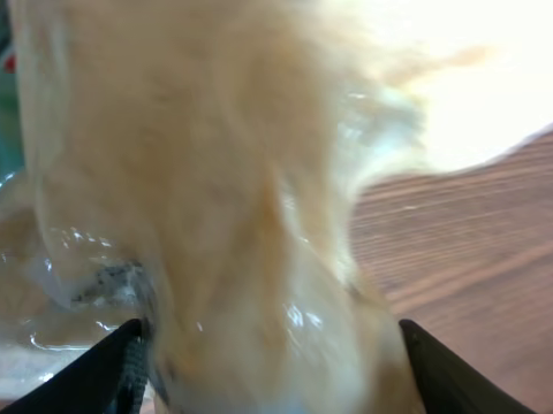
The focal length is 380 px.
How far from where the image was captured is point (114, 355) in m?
0.073

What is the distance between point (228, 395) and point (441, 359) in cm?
4.1

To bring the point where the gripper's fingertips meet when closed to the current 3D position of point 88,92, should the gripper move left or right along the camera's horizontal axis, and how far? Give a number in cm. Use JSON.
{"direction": "left", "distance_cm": 6.0}

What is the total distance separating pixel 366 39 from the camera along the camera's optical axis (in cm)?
15.6

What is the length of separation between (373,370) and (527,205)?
189 millimetres

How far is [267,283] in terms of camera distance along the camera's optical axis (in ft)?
0.262

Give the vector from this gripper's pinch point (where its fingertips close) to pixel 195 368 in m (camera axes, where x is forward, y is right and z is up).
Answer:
(-0.021, -0.012, 0.002)

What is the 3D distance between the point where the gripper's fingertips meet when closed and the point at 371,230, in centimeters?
11.6

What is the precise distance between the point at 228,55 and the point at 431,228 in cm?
14.0

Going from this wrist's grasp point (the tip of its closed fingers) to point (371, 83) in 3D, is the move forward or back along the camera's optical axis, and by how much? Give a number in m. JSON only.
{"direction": "forward", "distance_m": 0.071}

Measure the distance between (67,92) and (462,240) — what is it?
0.207 metres

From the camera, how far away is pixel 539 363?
0.290 m

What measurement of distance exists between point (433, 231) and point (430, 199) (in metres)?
0.021

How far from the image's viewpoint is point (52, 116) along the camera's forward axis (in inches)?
4.89

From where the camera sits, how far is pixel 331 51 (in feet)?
0.509

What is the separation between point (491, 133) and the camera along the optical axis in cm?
19.0

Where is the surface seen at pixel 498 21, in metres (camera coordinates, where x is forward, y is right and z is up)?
(0.164, 0.096, 0.081)

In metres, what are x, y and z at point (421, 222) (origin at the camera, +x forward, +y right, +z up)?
(0.202, 0.077, -0.008)

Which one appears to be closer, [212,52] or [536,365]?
[212,52]

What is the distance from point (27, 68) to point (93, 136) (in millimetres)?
32

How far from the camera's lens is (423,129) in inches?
7.02

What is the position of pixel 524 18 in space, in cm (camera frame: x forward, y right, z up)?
(16.7, 11.0, 8.3)

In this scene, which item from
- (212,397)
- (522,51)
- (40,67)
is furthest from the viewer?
(522,51)

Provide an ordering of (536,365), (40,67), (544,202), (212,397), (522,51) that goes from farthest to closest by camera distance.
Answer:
1. (536,365)
2. (544,202)
3. (522,51)
4. (40,67)
5. (212,397)

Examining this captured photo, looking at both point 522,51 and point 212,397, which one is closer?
point 212,397

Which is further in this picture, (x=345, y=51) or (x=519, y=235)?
(x=519, y=235)

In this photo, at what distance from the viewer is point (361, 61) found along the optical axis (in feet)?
0.526
